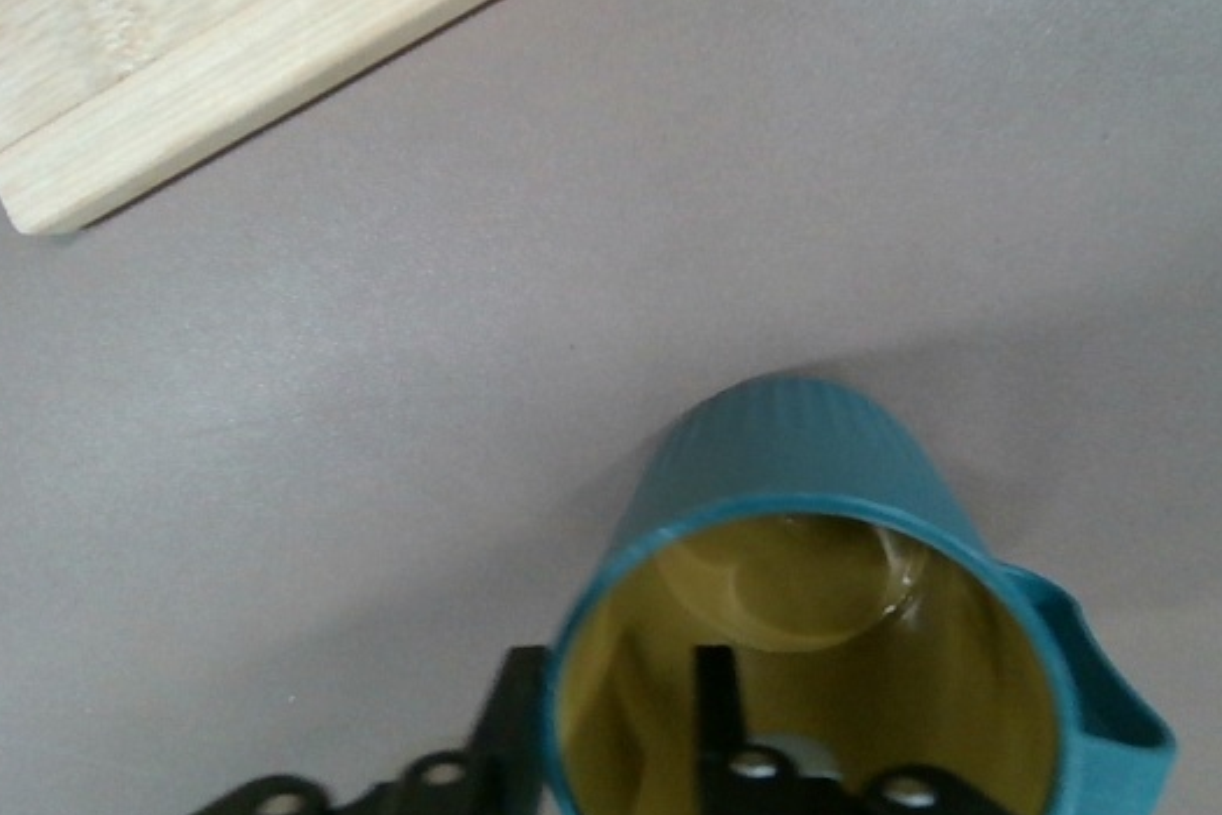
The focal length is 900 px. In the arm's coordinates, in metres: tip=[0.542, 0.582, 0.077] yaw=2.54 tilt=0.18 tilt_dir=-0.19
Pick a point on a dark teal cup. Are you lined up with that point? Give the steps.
Dark teal cup: pixel (794, 450)
Where the gripper would land: (619, 694)
Gap right in the picture ≈ 0.031 m
Gap up in the picture ≈ 0.045 m
Picture right, in the arm's axes = (cos(yaw), sin(yaw)) = (cos(2.54), sin(2.54)) = (-0.824, 0.566)
Picture up, in the arm's axes = (-sin(yaw), cos(yaw)) = (-0.566, -0.824)
Move = gap right × picture right + gap up × picture up = 0.031 × (-0.824, 0.566) + 0.045 × (-0.566, -0.824) = (-0.051, -0.020) m
Target = tip + move = (0.542, 0.582) + (-0.051, -0.020) = (0.491, 0.562) m
Length of the move = √((-0.051)² + (-0.020)²) = 0.055 m
Lined up (within 0.02 m)? 0.055 ≥ 0.02, so no
